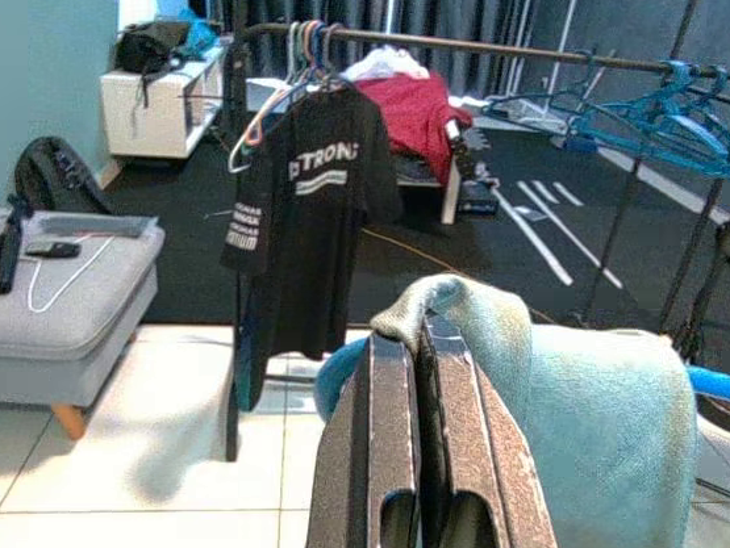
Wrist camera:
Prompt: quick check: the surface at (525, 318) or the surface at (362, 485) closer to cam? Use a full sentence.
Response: Between the surface at (525, 318) and the surface at (362, 485), the one closer to the camera is the surface at (362, 485).

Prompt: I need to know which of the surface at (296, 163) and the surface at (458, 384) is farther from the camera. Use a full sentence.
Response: Comparing how far the surface at (296, 163) and the surface at (458, 384) are from the camera, the farther is the surface at (296, 163).

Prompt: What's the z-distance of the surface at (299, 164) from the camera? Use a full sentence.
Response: The distance between the camera and the surface at (299, 164) comes out to 90.6 centimetres.

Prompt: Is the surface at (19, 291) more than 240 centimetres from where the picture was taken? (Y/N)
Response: N

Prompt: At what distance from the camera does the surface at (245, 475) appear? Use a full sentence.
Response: The camera is separated from the surface at (245, 475) by 107.7 centimetres.

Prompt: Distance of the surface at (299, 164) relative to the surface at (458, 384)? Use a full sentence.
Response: The distance of the surface at (458, 384) from the surface at (299, 164) is about 85.7 centimetres.

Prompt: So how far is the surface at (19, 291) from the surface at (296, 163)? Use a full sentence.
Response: The real-world distance between the surface at (19, 291) and the surface at (296, 163) is approximately 56.7 centimetres.

